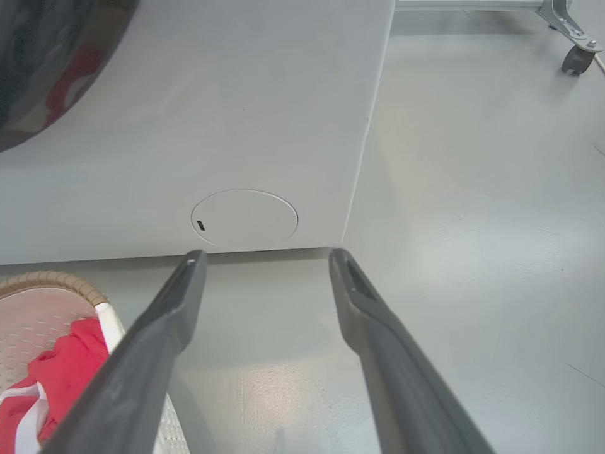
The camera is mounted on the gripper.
distance from camera to the washing machine at <190, 126>? Reply in plain English.
Close to 25 cm.
Can you tell how far pixel <220, 263> is from the camera? Reply in plain English.
Close to 42 cm.
Checking: how far is pixel <595, 424> from my camera right now? Reply in plain English.
Approximately 29 cm.
Is pixel <104, 60> less than 40 cm from the camera? Return a boolean.
true
